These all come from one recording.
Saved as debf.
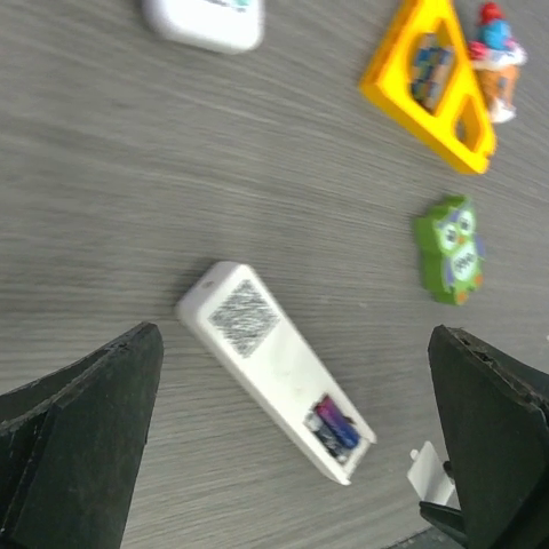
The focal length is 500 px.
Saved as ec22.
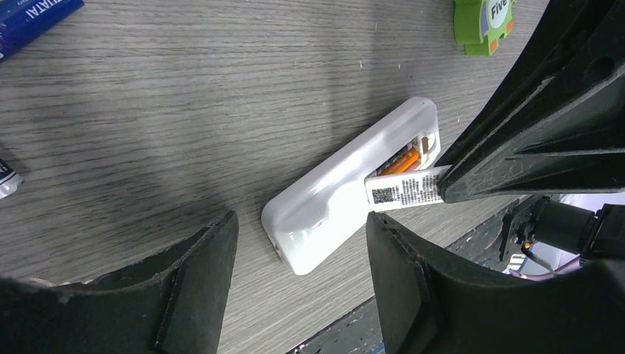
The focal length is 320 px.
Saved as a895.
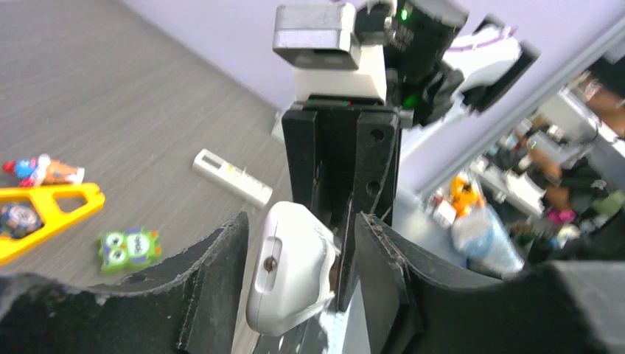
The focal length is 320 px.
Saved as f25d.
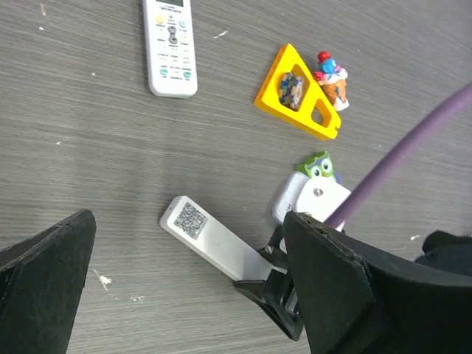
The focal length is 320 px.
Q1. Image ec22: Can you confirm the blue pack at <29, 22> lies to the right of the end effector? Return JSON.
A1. {"value": false}

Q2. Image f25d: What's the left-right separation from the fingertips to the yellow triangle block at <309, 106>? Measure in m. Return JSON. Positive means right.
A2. {"right_m": 0.142}

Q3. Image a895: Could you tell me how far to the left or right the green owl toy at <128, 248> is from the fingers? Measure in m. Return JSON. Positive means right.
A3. {"right_m": -0.232}

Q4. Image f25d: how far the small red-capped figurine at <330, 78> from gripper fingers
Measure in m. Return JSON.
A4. {"value_m": 0.340}

